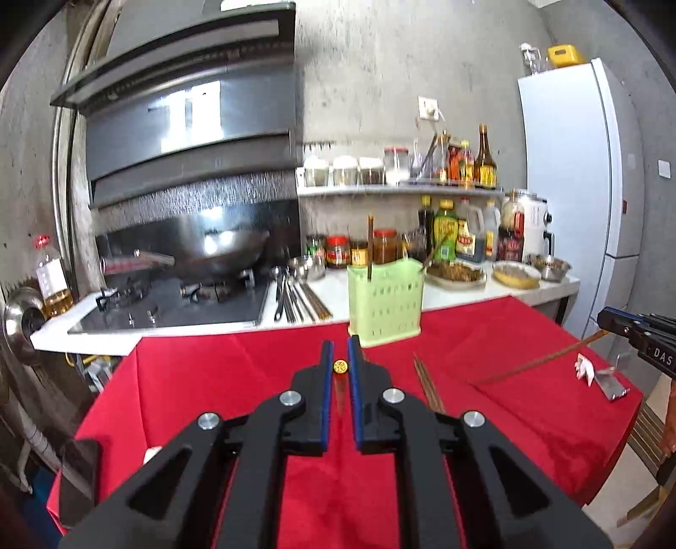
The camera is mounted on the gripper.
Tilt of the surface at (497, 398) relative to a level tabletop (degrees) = 0
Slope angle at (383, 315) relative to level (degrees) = 88
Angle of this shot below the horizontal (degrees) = 19
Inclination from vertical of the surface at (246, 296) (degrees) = 87
